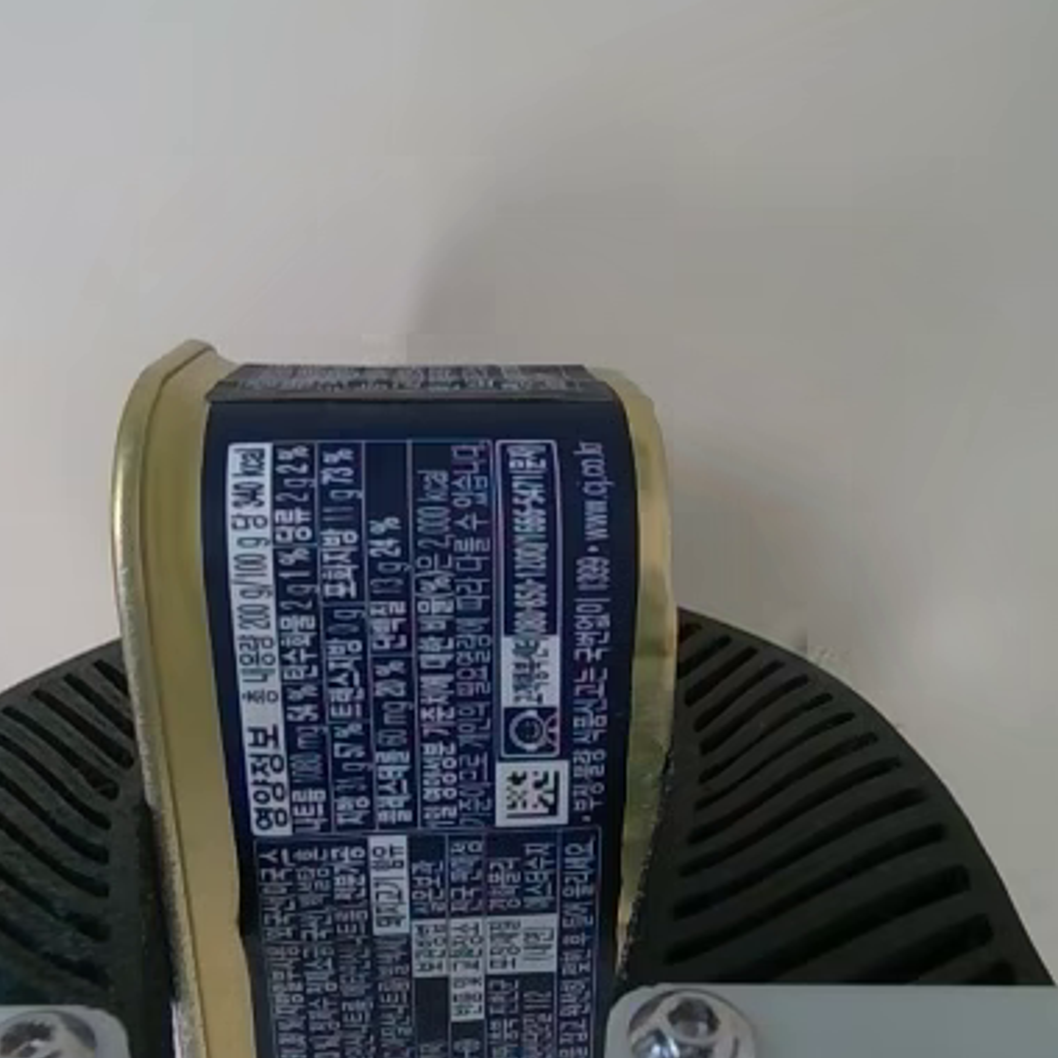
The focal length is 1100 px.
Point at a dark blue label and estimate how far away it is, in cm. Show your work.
Location: (419, 561)
Opposite edges: (229, 779), (621, 765)
Size in the image = √((621 - 229)² + (779 - 765)²) = 392 px
Real size ≈ 3.4 cm
Depth = focal length × real size / size in the image = 1100 × 3.4 / 392 = 9.5 cm
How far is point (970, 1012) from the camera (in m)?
0.07
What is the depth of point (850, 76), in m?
0.16
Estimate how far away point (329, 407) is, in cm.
8.9
